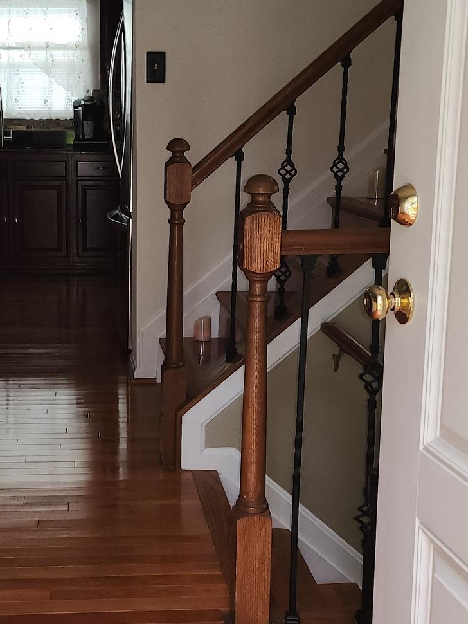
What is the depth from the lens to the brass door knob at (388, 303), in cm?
133.9
